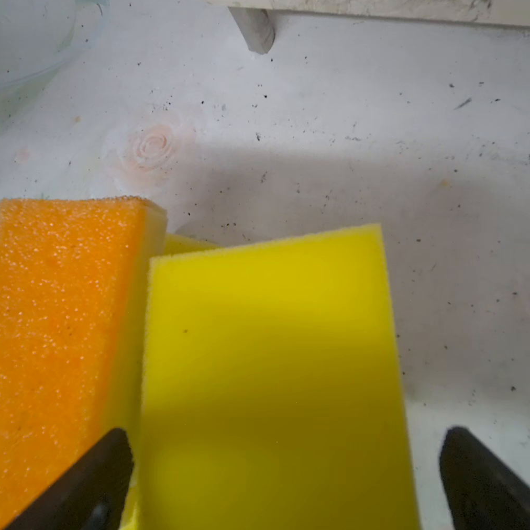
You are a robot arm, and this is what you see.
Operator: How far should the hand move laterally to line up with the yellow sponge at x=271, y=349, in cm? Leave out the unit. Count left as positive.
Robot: 0.5
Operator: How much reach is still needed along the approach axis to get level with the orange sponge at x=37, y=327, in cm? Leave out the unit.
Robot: 4.0
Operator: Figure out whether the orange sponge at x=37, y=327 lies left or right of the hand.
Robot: left
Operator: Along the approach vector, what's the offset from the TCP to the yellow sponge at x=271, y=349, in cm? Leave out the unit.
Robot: 0.9
